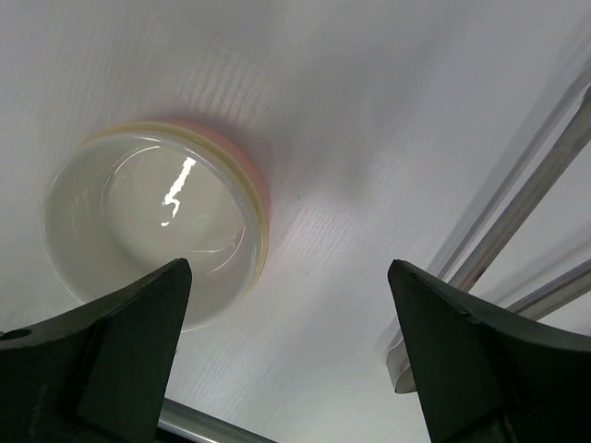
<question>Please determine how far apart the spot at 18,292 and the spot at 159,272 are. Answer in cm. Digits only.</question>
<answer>19.8</answer>
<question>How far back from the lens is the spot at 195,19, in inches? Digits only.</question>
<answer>7.6</answer>
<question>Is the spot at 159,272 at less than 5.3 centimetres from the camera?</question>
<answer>No</answer>
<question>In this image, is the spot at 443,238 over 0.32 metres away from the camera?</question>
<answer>No</answer>
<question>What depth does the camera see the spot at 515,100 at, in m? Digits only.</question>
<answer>0.207</answer>
